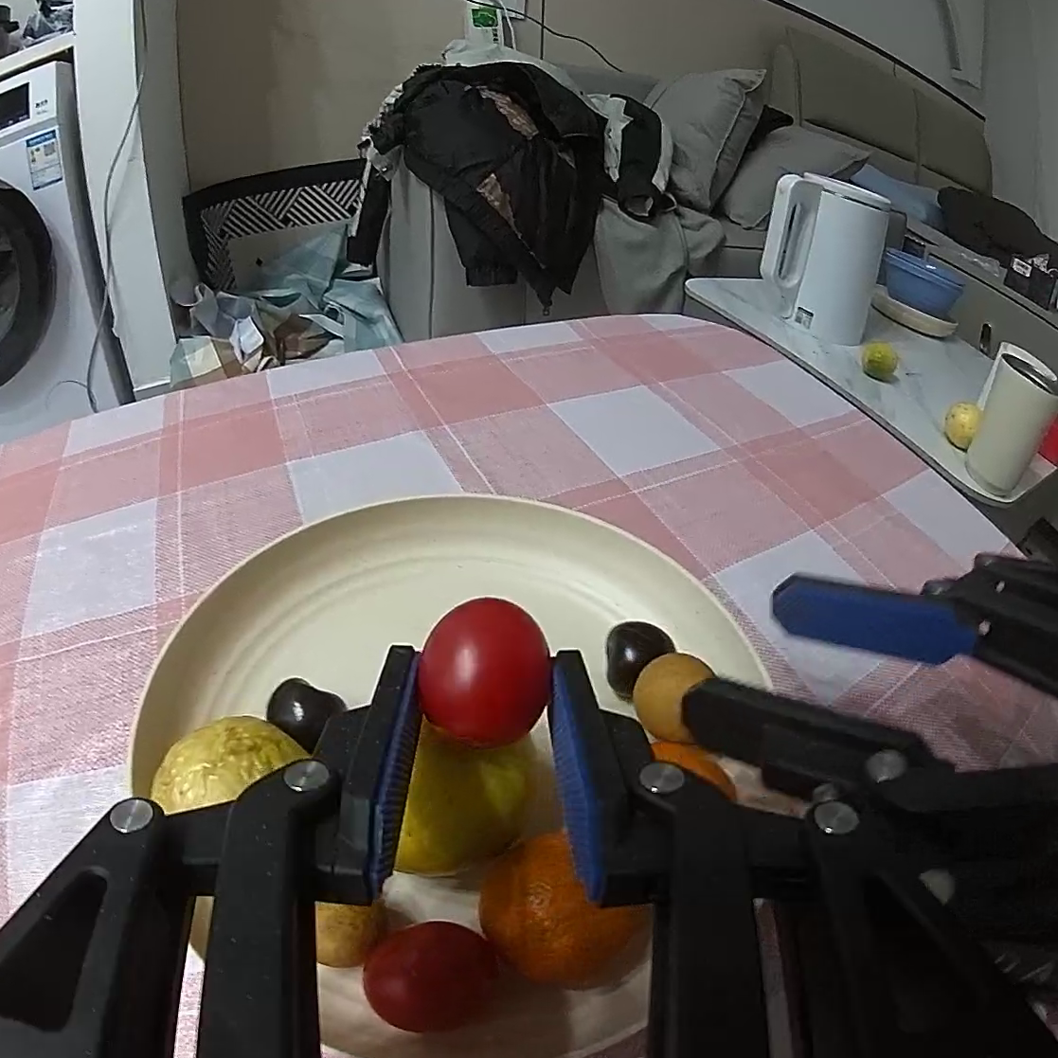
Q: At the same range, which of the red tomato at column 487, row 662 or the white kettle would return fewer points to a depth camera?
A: The red tomato.
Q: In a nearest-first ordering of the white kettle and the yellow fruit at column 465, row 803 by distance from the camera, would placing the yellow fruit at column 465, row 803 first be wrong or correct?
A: Correct.
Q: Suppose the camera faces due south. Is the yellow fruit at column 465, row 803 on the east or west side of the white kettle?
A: East.
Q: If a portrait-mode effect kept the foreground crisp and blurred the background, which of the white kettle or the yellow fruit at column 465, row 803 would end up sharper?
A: The yellow fruit.
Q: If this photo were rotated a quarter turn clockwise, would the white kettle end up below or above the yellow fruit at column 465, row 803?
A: Below.
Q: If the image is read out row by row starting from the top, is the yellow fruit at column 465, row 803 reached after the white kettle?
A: Yes.
